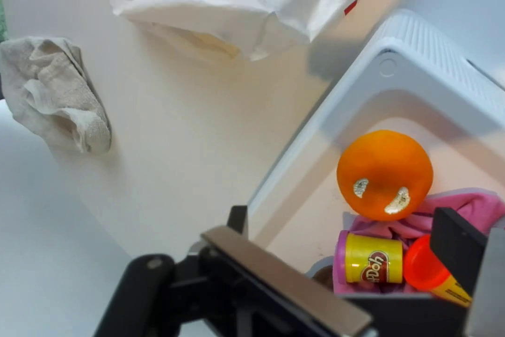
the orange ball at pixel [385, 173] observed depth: 26.3 centimetres
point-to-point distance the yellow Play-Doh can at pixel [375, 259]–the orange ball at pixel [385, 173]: 8.4 centimetres
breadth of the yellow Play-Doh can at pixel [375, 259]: 5.0 centimetres
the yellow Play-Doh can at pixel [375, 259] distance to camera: 30.1 centimetres
